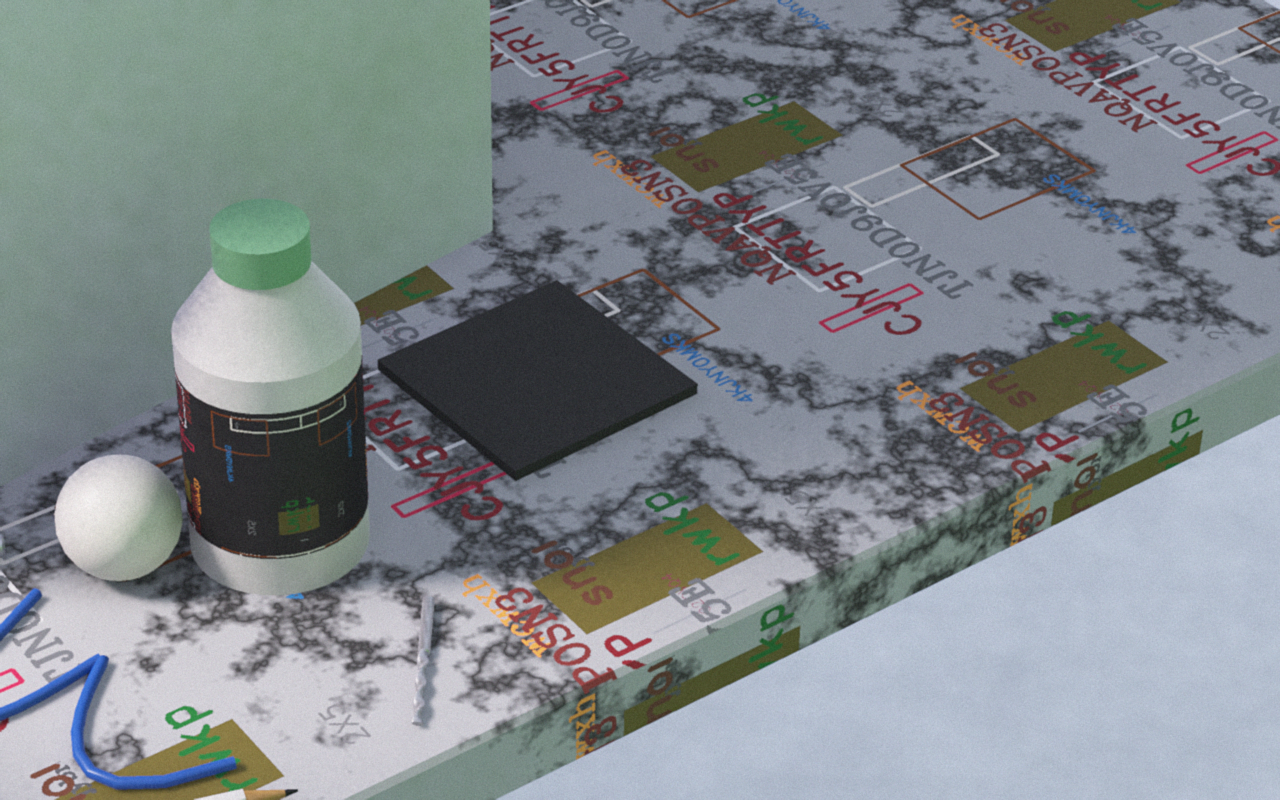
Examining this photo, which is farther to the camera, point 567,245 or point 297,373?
point 567,245

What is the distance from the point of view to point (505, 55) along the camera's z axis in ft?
4.179

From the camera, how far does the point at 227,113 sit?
1047 millimetres

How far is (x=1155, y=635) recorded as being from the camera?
2.341m

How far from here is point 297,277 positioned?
0.958 meters

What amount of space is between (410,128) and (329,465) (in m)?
0.175

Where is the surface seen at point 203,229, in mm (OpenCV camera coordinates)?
(-146, -57, 1064)

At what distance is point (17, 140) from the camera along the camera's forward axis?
986mm

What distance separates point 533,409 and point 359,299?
3.71 inches

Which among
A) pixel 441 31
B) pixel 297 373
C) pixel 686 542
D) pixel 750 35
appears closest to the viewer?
pixel 297 373

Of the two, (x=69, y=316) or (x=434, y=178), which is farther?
(x=434, y=178)

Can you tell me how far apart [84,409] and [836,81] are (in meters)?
0.356

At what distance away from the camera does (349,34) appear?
3.517 ft

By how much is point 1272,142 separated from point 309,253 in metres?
0.442

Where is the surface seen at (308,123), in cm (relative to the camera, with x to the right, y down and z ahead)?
(-11.2, -9.4, 107.7)

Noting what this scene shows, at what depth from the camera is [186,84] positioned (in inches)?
40.46

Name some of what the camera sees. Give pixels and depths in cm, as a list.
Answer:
- bottle (271, 409): 96.4 cm

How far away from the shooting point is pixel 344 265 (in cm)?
112.3
